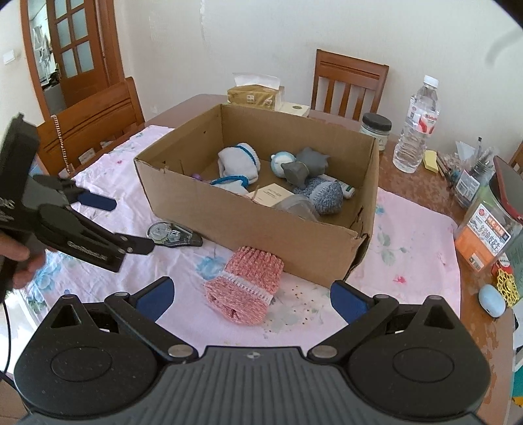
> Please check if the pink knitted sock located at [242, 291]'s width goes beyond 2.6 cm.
Yes
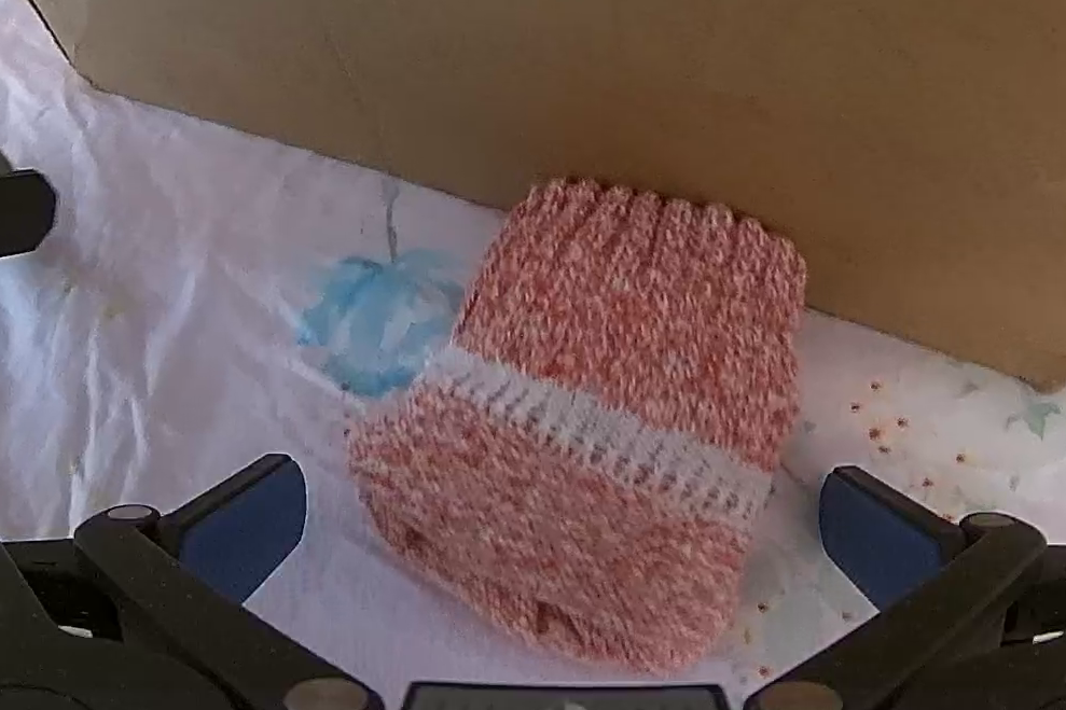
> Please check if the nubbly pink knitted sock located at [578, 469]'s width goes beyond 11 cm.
No
